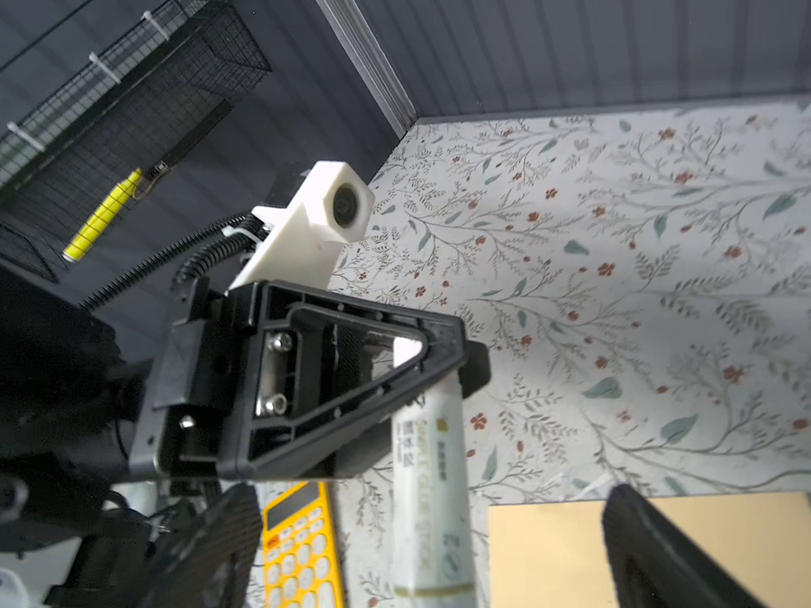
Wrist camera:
The gap between the jaw tips and the white glue stick @ (x=435, y=558) is about 27 millimeters.
